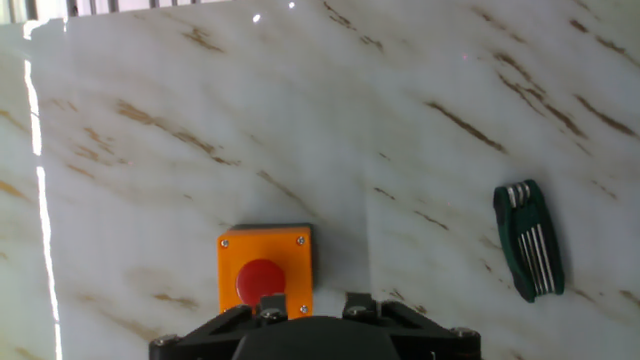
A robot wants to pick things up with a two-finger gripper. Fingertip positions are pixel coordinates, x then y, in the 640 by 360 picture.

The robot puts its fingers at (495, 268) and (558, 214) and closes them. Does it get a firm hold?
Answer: Yes

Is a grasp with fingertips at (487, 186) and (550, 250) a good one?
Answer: No

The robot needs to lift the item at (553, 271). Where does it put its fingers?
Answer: [[488, 248], [561, 229]]

